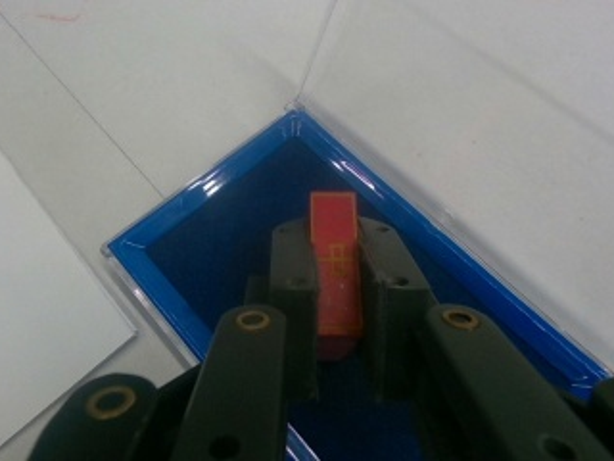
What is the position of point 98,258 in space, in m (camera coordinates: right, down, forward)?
(-0.073, 0.010, 0.142)

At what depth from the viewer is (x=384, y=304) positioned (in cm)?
7.7

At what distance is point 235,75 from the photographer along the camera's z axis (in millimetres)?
180

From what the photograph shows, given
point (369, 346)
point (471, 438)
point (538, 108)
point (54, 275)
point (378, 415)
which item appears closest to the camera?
point (471, 438)

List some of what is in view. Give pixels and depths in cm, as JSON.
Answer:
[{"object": "small red block", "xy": [332, 262], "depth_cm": 9.5}]

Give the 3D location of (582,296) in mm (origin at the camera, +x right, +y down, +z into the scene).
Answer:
(96, 23, 147)

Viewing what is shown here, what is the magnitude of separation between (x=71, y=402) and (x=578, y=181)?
0.183 metres

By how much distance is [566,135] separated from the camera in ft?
0.577

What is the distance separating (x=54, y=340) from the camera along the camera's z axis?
129 millimetres

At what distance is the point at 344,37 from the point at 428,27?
41 mm

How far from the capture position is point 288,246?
0.095 m

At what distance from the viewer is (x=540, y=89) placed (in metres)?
0.185

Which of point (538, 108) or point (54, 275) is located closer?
point (54, 275)

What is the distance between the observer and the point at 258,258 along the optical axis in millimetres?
130

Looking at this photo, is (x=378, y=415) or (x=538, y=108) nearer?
(x=378, y=415)

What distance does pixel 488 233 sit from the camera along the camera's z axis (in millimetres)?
155

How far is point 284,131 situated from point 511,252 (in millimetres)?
92

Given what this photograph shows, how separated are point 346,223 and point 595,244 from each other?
0.112 metres
